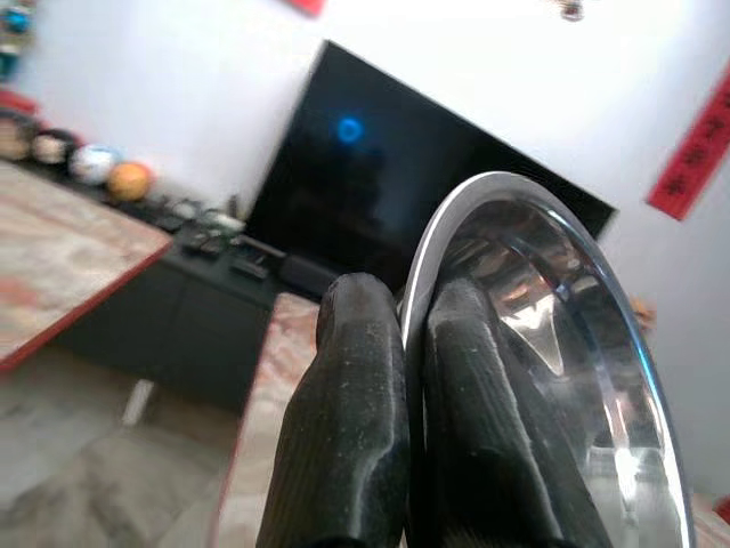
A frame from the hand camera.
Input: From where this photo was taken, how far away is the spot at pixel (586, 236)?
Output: 18.3cm.
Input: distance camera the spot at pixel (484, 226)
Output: 15.0cm.
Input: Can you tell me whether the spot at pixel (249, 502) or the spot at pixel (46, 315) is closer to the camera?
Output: The spot at pixel (249, 502).
